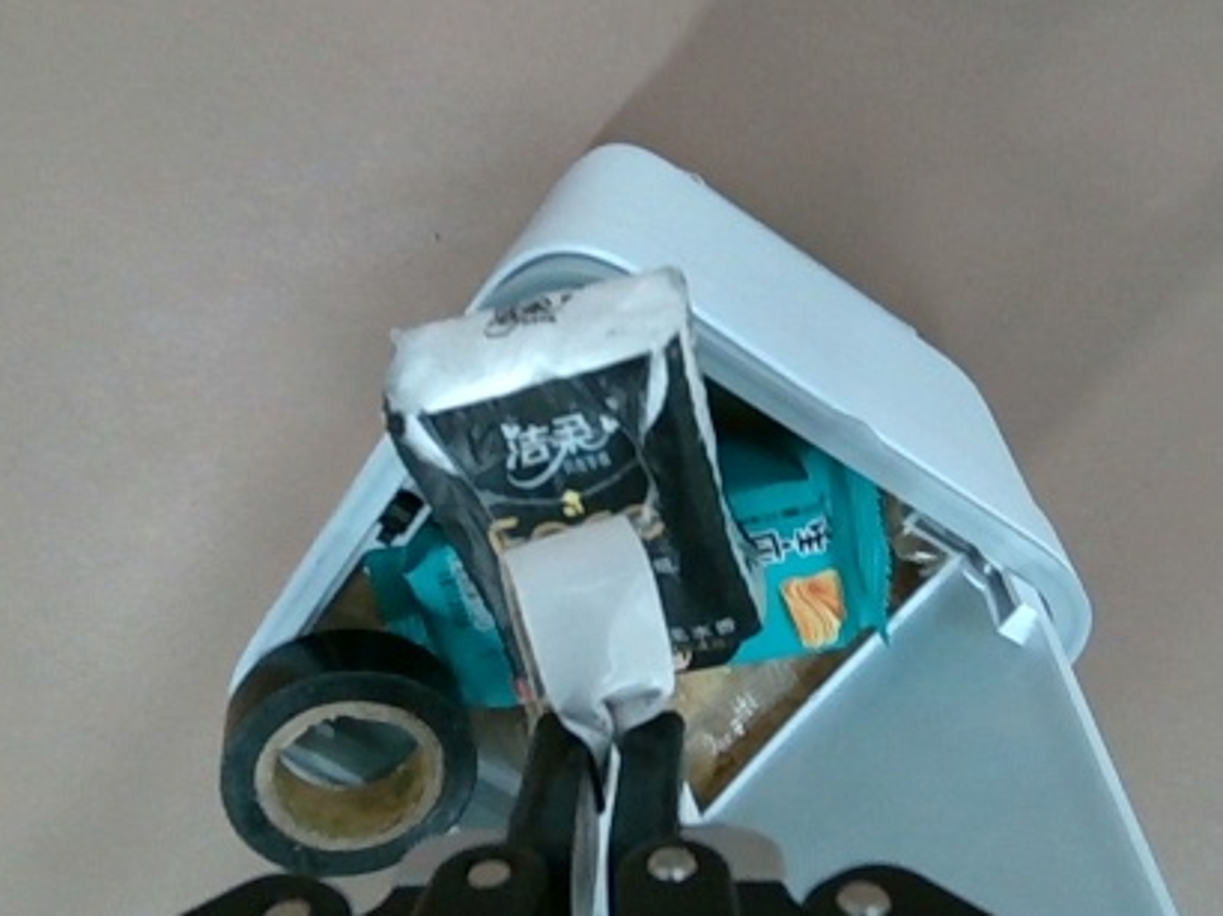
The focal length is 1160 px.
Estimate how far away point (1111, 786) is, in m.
0.190
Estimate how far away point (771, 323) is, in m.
0.241
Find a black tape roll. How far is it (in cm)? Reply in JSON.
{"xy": [350, 759], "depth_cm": 26.1}
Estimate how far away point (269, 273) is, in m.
0.344
